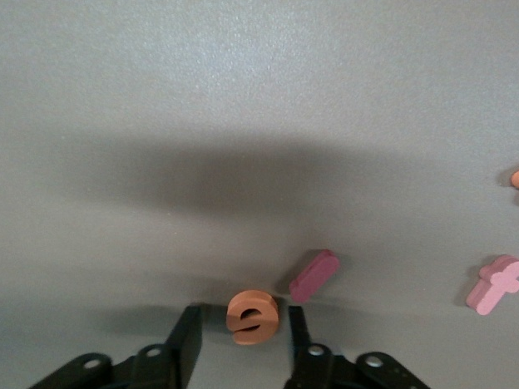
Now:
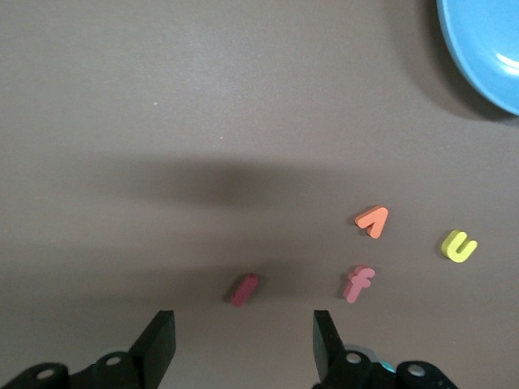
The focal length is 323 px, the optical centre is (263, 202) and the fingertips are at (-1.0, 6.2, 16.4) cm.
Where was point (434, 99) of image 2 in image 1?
out of view
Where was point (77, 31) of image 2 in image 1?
out of view
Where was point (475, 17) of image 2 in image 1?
out of view
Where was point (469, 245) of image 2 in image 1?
out of view
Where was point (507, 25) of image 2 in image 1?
out of view
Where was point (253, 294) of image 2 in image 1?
[326, 285]
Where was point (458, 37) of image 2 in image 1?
out of view
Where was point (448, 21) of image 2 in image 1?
out of view
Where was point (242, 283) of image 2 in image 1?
[312, 263]
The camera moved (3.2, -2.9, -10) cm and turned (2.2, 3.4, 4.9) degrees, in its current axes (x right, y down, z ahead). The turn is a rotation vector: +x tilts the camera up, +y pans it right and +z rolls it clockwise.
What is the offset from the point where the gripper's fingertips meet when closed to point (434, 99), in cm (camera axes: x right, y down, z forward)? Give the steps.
Same point in image 1: out of view, so can't triangulate
Estimated depth ≈ 24.0 cm
Right of the camera = (x - centre x) · depth / focal length = (434 - 263) · 24.0 / 323 = 12.7 cm
Down from the camera = (y - centre y) · depth / focal length = (99 - 202) · 24.0 / 323 = -7.7 cm
Offset = (right, down, depth) - fingertips = (12.7, -7.7, 24.0) - (-1.0, 6.2, 16.4) = (13.7, -13.9, 7.6) cm
Between the fingers? no
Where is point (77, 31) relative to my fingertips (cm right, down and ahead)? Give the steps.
Same point in image 1: out of view, so can't triangulate
Estimated depth ≈ 19.9 cm
Right of the camera ≈ -11.6 cm
Down from the camera ≈ -10.7 cm
Offset = (right, down, depth) - fingertips = (-11.6, -10.7, 19.9) - (-1.0, 6.2, 16.4) = (-10.6, -16.9, 3.5) cm
Between the fingers? no
